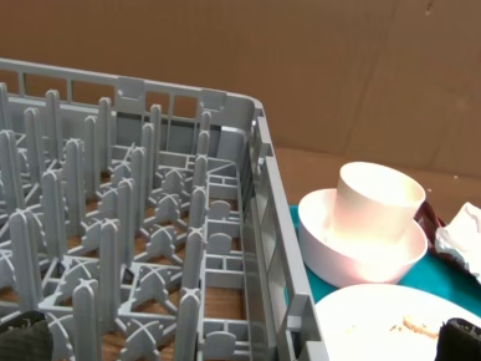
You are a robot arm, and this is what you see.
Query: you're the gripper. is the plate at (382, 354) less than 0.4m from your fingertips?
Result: Yes
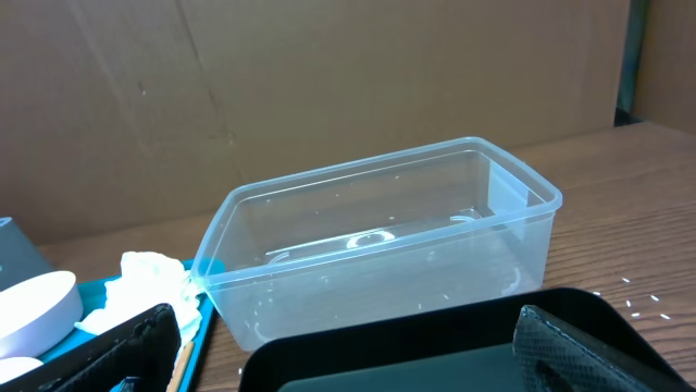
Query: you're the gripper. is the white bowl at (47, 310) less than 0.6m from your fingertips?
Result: Yes
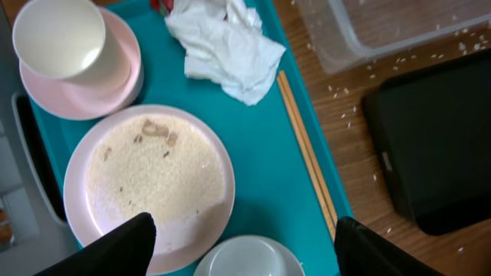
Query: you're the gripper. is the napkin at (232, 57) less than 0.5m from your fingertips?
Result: Yes
